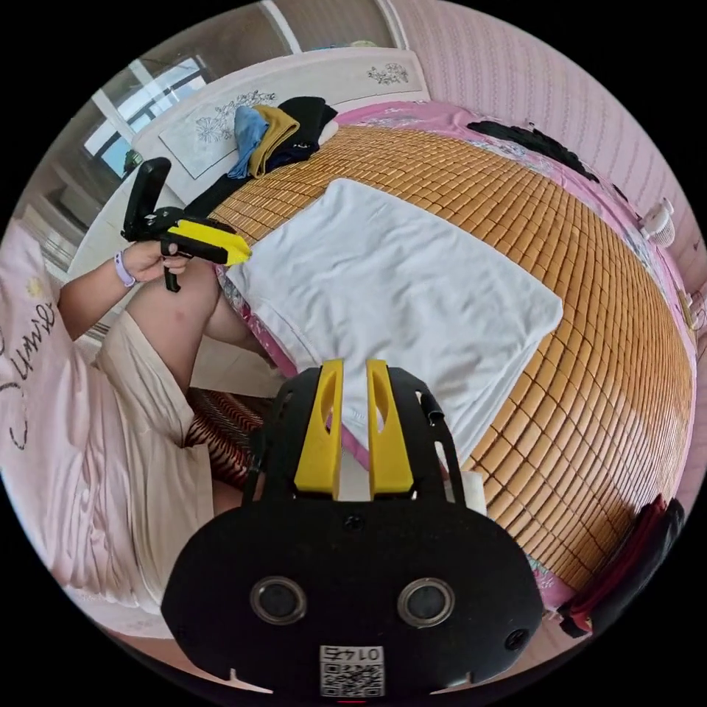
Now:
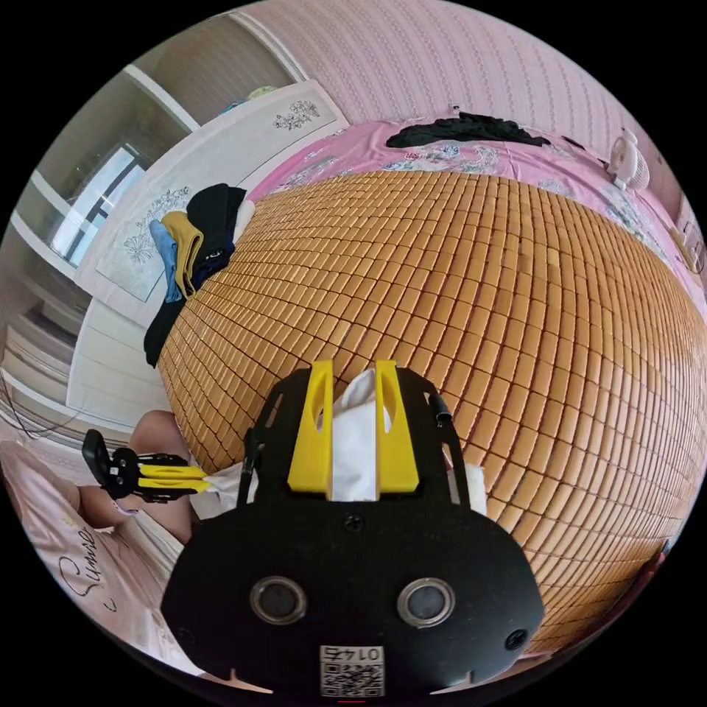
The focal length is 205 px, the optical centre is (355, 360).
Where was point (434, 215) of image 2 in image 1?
[501, 183]
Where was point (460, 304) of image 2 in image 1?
[512, 227]
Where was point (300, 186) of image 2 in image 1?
[385, 127]
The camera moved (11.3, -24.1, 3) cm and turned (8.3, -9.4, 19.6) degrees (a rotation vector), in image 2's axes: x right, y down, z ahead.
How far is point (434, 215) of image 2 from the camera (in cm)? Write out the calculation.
Match in image 1: (501, 183)
Lens distortion: too large to triangulate
Estimated depth ≈ 31.0 cm
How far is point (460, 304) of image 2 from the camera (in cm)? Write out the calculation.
Match in image 1: (512, 227)
Lens distortion: too large to triangulate
Estimated depth ≈ 24.6 cm
